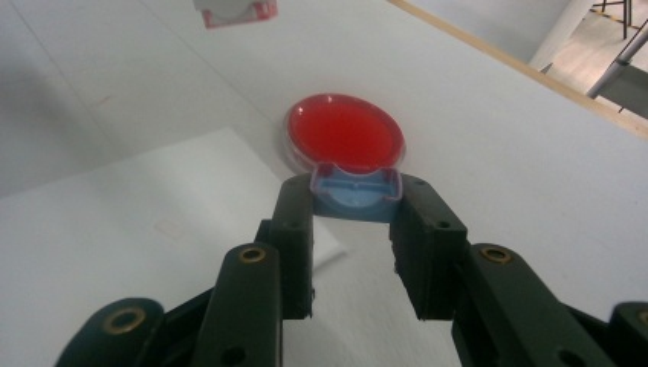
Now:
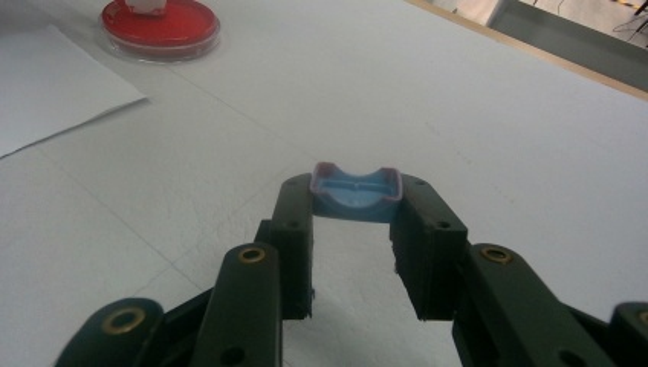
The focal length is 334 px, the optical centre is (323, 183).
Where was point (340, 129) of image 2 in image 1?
hidden
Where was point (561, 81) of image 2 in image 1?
out of view
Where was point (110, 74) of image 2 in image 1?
hidden
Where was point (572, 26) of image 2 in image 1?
out of view
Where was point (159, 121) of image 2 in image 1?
[358, 286]
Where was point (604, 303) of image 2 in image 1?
out of view
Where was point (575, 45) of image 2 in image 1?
out of view
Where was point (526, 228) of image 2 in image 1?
out of view
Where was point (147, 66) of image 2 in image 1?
hidden
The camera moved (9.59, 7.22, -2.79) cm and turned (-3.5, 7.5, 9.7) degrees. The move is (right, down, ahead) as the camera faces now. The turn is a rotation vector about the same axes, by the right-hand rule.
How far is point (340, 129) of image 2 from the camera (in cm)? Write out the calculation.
Same point in image 1: hidden, so can't triangulate
Depth by eye ≈ 21.2 cm
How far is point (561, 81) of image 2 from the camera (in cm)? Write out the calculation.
Same point in image 1: out of view, so can't triangulate
Depth by eye ≈ 32.3 cm
